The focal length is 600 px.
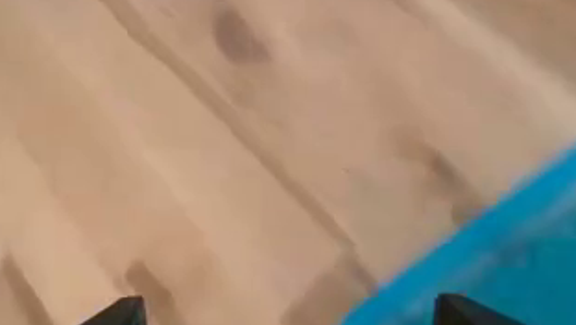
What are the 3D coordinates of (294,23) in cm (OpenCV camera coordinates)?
(0.2, -5.6, 25.1)

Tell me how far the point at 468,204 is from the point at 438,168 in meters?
0.02

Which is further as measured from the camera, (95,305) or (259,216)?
(95,305)

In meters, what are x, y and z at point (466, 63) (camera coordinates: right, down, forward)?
(0.063, -0.034, 0.223)

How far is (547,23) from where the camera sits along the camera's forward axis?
0.22 metres

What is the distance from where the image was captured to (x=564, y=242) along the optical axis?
7.87 inches

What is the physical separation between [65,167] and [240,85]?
0.10 meters

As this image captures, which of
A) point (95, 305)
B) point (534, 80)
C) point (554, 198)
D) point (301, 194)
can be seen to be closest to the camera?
point (554, 198)

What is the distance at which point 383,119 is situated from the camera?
23.0 centimetres

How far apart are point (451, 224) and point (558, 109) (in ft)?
0.17

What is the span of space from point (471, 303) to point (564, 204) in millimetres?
110

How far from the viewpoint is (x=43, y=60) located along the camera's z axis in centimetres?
30.1

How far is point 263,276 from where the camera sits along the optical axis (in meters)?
0.24

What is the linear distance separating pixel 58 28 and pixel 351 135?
165 mm

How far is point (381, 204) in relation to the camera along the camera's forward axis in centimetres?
22.4

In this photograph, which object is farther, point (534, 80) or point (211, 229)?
point (211, 229)

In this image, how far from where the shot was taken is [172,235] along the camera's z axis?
255mm

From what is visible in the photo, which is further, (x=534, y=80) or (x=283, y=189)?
(x=283, y=189)

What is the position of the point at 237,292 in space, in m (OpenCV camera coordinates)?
(-0.021, 0.053, 0.239)

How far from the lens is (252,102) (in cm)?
25.2

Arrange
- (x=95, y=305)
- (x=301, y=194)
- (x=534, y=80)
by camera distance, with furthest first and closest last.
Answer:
(x=95, y=305), (x=301, y=194), (x=534, y=80)

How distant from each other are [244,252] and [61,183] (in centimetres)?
10.4

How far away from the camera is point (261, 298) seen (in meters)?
0.23
